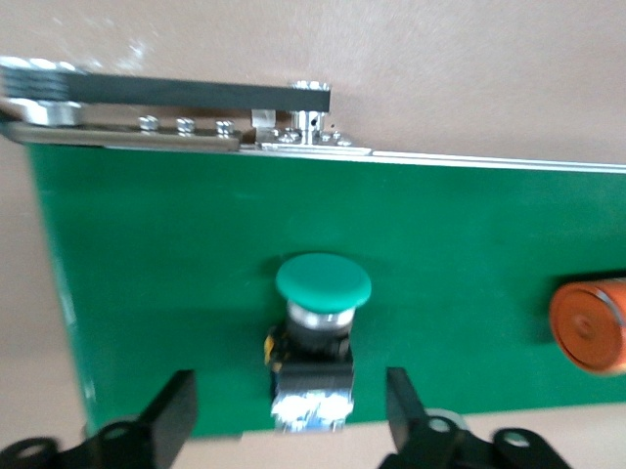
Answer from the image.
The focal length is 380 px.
Q: fingers -> the green-capped button at (318, 337): lateral, vertical, depth, in inches? Use signs: + is right and up and forward.
A: [0.4, 0.8, 0.1]
